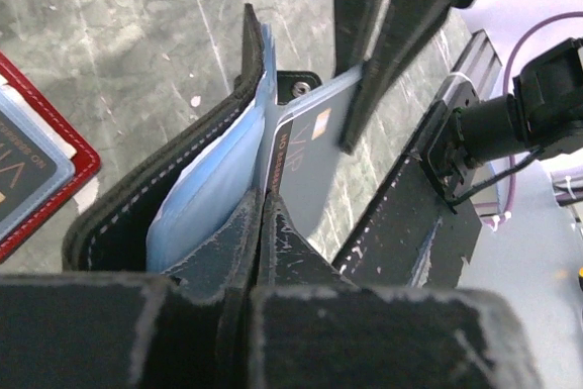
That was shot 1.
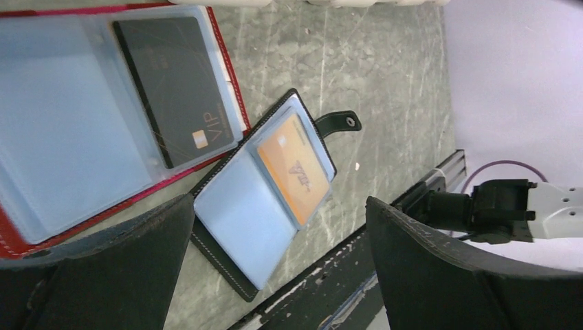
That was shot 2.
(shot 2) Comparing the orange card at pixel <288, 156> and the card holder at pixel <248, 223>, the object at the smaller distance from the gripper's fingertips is the card holder.
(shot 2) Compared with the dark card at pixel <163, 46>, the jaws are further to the right in the image.
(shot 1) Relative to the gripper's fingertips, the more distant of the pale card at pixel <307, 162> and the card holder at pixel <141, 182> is the card holder.
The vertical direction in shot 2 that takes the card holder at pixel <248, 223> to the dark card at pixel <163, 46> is up.
